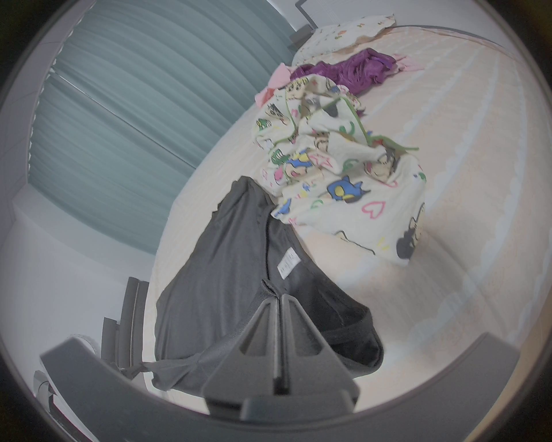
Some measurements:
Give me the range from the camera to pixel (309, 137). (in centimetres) I'd estimate 16.6 centimetres.
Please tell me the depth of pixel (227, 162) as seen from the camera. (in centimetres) 53.9 centimetres, roughly.
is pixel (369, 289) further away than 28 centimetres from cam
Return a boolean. False
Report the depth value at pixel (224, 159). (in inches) Close to 23.8 inches.
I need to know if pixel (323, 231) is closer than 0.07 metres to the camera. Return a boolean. False
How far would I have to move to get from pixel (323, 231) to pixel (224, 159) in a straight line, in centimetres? ~60.3 centimetres
